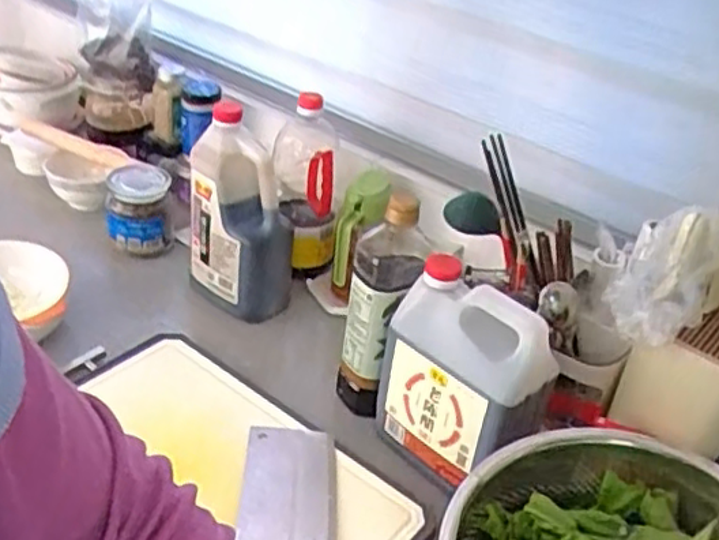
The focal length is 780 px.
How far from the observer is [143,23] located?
1178 mm

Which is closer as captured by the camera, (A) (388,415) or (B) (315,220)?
(A) (388,415)

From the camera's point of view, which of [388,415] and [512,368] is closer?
[512,368]

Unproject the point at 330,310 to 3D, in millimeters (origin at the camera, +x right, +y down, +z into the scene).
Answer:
(-40, 55, 1078)

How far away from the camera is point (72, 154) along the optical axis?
1.208 m

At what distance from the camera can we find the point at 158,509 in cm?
34.3

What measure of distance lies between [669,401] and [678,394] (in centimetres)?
1.7

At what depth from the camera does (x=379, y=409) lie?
89.5 cm

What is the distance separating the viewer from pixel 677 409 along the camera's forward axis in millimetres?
781

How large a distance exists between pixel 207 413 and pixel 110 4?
647 millimetres

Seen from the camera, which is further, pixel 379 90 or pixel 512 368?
pixel 379 90

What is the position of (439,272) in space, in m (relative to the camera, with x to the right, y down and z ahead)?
(0.079, 0.002, 0.783)

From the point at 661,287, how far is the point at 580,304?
0.523 feet

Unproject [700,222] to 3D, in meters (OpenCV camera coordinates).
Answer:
(0.304, -0.042, 0.705)

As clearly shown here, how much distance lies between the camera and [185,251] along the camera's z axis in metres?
1.111

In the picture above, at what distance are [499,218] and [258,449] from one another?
1.210 ft

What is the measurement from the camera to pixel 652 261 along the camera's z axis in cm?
73.5

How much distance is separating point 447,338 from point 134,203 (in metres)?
0.511

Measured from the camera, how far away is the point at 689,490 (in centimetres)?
67.6

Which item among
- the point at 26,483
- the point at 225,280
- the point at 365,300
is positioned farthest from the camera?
the point at 225,280

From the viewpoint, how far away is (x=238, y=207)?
95.9 centimetres

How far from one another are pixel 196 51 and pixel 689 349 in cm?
82.1

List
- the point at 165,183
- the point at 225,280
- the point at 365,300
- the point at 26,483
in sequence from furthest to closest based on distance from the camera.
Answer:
the point at 165,183 → the point at 225,280 → the point at 365,300 → the point at 26,483
